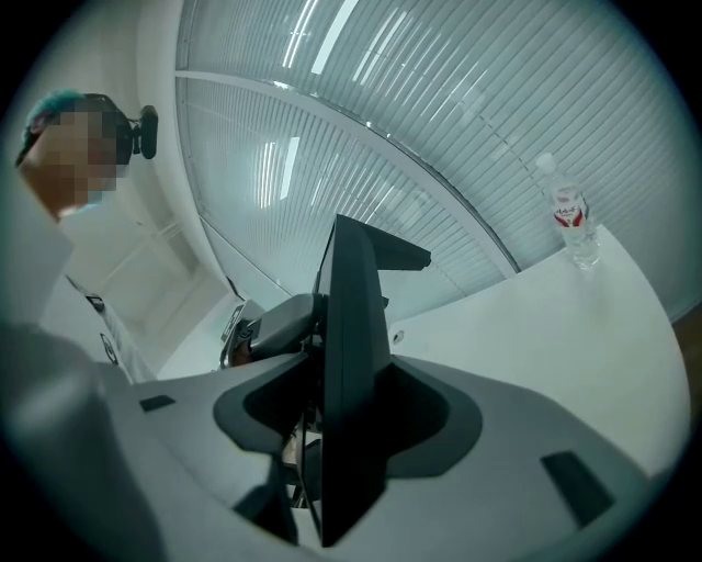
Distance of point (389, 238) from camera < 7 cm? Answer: no
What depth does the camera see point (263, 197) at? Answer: roughly 62.9 cm
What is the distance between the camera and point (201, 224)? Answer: roughly 119.3 cm
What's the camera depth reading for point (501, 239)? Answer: roughly 33.6 cm
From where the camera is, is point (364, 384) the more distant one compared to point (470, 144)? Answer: no
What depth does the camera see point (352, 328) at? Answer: roughly 9.9 cm
